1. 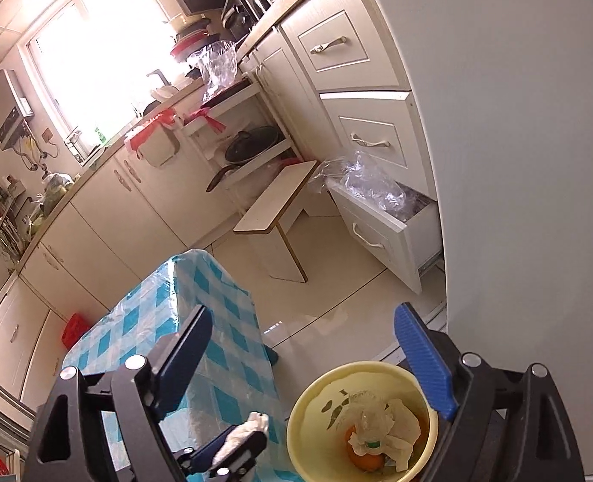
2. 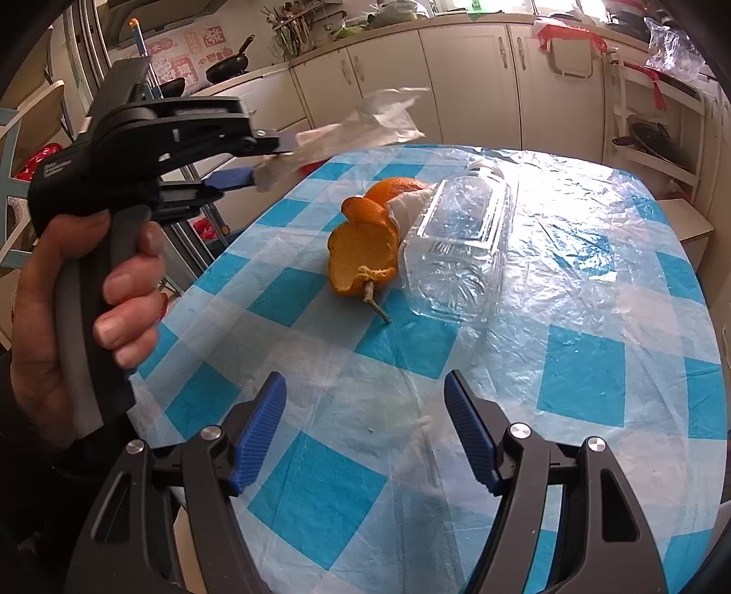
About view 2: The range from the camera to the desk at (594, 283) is fifteen centimetres.
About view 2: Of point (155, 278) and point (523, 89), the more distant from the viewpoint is point (523, 89).
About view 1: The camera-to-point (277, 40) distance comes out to fifty-five centimetres.
